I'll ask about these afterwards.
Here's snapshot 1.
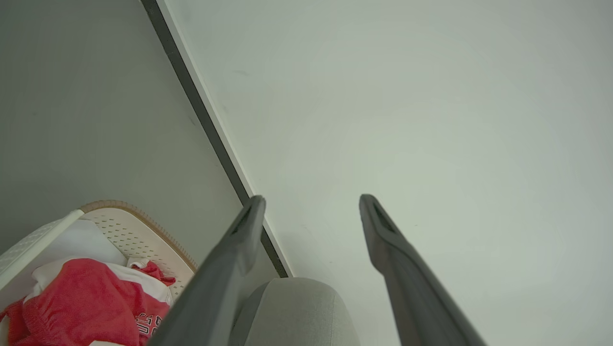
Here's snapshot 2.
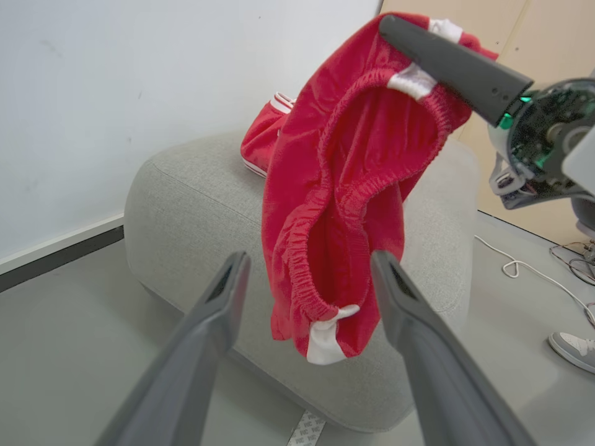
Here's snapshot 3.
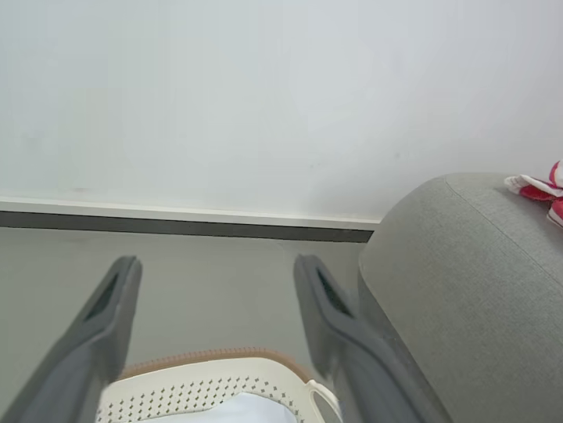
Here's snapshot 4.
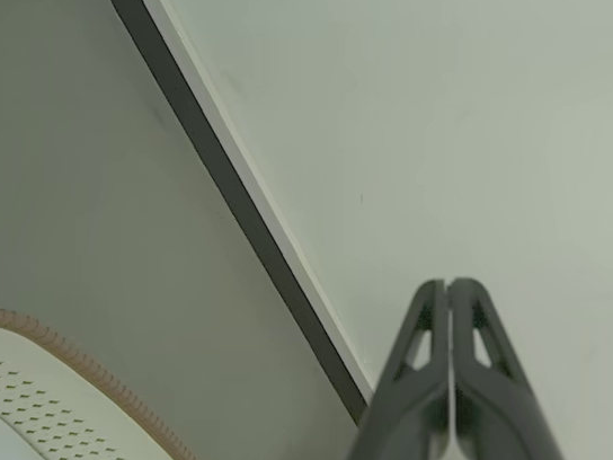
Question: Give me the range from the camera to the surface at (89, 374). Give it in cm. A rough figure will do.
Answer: ~43 centimeters

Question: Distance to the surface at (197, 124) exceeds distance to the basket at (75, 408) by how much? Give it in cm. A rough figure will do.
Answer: ~34 centimeters

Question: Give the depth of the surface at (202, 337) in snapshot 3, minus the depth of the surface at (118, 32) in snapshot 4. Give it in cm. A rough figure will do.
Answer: -11 centimeters

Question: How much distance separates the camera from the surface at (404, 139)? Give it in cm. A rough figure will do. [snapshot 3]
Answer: ~88 centimeters

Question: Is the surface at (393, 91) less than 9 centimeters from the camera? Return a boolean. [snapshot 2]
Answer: false

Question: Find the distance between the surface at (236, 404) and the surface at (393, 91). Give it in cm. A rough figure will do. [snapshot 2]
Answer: ~54 centimeters

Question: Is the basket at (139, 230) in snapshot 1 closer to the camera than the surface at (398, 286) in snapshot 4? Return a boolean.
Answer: true

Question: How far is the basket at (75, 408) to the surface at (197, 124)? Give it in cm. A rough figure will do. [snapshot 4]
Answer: ~44 centimeters

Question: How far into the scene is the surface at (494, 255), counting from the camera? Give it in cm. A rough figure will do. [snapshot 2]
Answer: ~116 centimeters

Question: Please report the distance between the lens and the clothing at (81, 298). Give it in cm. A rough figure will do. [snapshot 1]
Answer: ~28 centimeters

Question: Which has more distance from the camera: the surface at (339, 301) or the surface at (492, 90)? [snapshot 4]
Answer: the surface at (339, 301)

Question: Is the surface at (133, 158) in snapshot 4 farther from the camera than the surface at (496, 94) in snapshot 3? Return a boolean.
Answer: false

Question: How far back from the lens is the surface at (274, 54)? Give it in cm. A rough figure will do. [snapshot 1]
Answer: ~60 centimeters

